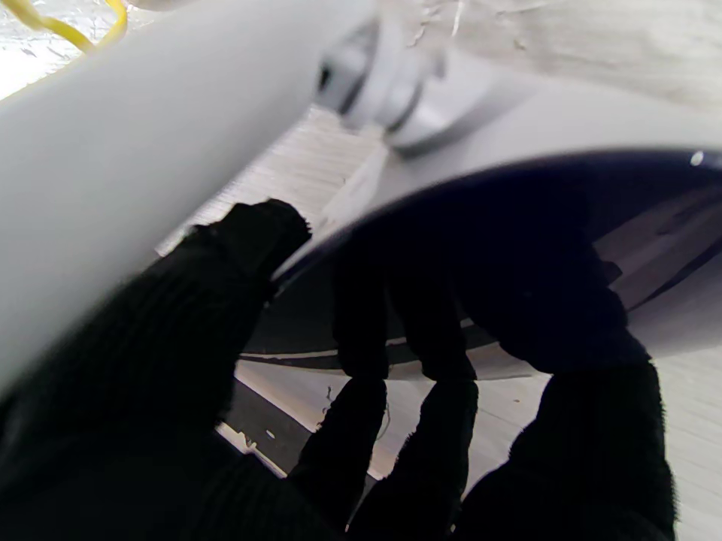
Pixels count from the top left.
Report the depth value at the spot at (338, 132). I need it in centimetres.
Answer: 16.5
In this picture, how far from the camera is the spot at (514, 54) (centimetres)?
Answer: 11.4
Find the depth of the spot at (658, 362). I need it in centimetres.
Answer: 14.8
